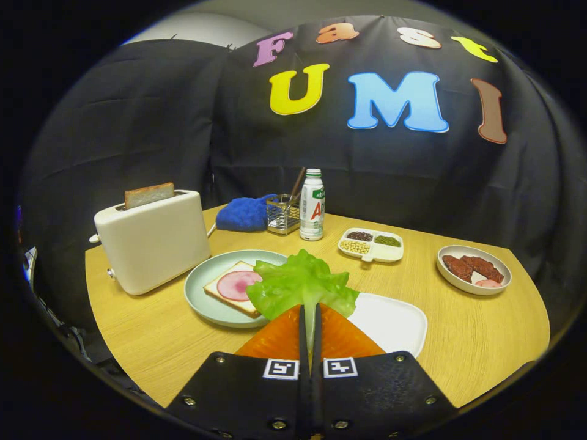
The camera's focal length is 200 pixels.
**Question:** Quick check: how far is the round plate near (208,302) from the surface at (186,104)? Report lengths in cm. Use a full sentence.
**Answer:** A string stretched from the round plate near (208,302) to the surface at (186,104) would measure 114.5 cm.

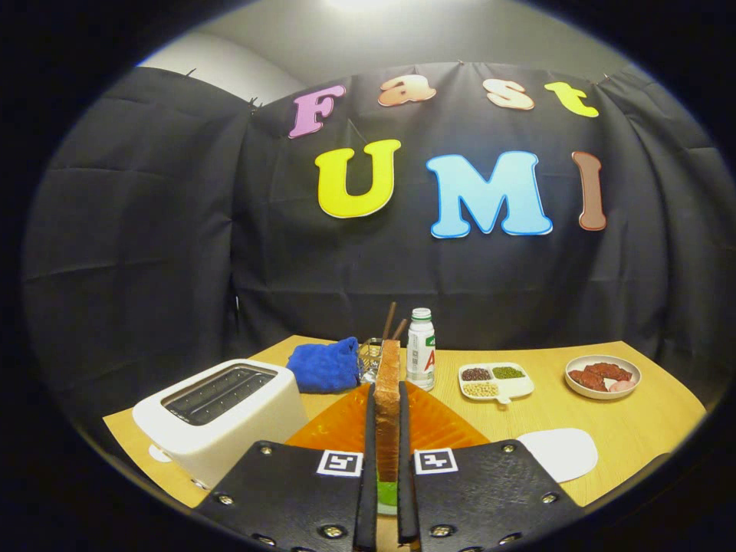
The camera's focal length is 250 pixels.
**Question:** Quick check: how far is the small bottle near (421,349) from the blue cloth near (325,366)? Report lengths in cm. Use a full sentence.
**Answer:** A string stretched from the small bottle near (421,349) to the blue cloth near (325,366) would measure 19.9 cm.

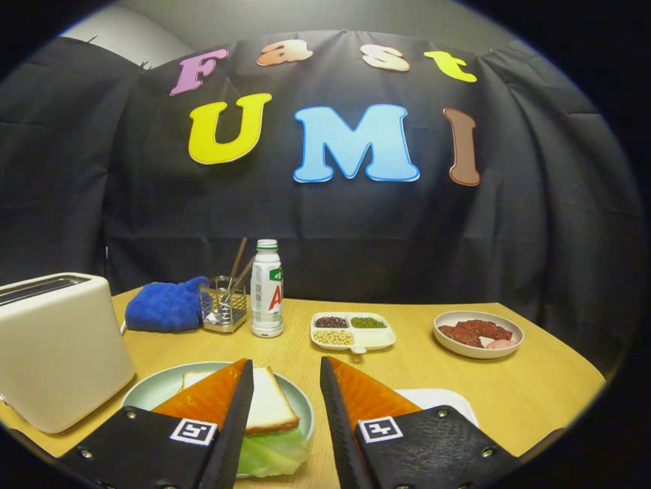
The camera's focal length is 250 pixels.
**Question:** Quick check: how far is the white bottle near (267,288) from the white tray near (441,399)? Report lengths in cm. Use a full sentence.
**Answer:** A string stretched from the white bottle near (267,288) to the white tray near (441,399) would measure 34.1 cm.

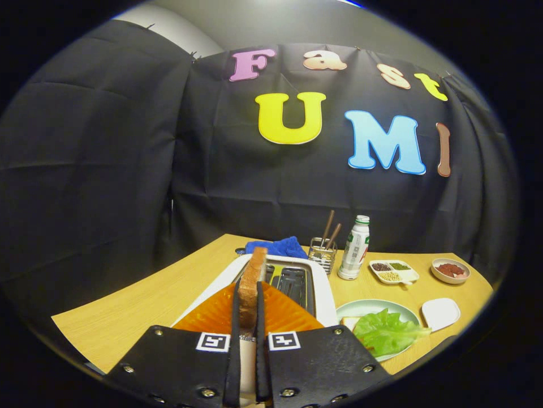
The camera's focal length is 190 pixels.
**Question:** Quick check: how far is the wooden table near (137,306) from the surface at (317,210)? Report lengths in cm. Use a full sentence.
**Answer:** A string stretched from the wooden table near (137,306) to the surface at (317,210) would measure 66.5 cm.

